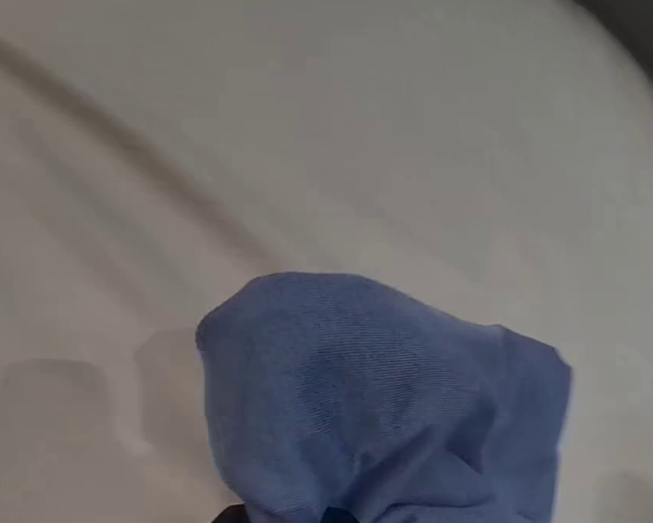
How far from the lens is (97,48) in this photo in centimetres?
28.5

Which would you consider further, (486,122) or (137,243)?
(486,122)

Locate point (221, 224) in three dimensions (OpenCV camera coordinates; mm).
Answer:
(-59, -22, 243)

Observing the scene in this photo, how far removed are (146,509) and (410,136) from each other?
1.042 ft

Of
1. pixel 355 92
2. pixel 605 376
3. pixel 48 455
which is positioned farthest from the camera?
pixel 355 92

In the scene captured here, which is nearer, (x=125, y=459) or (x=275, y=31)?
(x=125, y=459)

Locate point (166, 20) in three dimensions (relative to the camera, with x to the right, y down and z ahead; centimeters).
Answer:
(-13.1, -21.0, 32.8)

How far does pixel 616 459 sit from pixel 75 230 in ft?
1.29

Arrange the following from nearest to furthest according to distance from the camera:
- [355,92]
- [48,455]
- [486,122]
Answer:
[48,455]
[355,92]
[486,122]

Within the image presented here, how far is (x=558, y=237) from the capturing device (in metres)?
0.36

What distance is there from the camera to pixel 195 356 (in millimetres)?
201

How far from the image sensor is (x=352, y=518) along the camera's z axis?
9.1 cm

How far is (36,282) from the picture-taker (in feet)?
0.62

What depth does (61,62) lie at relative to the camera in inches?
10.52

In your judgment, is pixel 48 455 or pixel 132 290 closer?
pixel 48 455

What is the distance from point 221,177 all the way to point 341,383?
18.9 cm

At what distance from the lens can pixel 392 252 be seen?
277mm

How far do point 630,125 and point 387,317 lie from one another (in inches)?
31.26

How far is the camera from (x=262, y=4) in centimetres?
38.9

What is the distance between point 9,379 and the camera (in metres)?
0.16

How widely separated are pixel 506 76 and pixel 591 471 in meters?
0.46

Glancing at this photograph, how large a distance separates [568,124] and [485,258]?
1.101ft

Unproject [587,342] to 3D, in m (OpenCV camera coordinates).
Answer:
(0.208, 0.058, 0.309)
